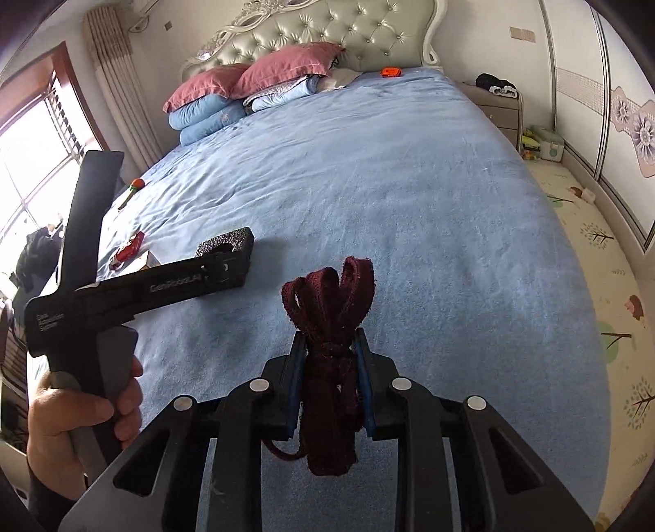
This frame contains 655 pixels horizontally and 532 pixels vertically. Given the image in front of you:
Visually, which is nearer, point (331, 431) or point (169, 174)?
point (331, 431)

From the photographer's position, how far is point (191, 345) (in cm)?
18.4

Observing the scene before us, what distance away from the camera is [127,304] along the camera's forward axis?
102mm

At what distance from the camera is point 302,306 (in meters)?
0.115

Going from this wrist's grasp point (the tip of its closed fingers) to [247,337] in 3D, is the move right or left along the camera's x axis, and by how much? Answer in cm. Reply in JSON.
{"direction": "left", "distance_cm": 5.9}

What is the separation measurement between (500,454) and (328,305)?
9.2 centimetres

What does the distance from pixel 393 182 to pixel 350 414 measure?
0.248 m

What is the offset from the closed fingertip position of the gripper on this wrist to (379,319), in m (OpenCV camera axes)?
(0.034, -0.008, 0.029)

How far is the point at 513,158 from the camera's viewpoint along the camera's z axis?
10.01 inches

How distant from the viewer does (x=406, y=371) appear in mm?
131

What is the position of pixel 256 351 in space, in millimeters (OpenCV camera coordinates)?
(-48, 53, 167)

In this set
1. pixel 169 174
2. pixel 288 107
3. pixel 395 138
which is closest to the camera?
pixel 395 138

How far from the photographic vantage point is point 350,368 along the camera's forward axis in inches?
3.79

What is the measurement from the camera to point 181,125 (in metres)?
1.303

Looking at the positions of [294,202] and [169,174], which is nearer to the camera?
[294,202]

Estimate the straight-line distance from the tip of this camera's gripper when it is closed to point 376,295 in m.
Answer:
0.059

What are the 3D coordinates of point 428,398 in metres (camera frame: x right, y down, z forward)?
(0.032, 0.038, 0.067)

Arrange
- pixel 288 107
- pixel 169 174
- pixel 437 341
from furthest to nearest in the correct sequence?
pixel 288 107, pixel 169 174, pixel 437 341

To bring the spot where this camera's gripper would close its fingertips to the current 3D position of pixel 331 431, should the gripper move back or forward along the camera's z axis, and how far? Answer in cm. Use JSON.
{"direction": "back", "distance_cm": 5.2}

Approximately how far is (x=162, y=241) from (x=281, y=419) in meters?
0.402

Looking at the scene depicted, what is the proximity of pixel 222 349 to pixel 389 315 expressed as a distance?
124 millimetres

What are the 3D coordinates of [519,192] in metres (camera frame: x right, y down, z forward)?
(0.212, -0.091, 0.204)

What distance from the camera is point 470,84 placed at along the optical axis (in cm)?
101.5

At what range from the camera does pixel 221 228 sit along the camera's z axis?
0.302 meters

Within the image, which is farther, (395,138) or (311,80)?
(311,80)

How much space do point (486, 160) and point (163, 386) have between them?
43.0 cm
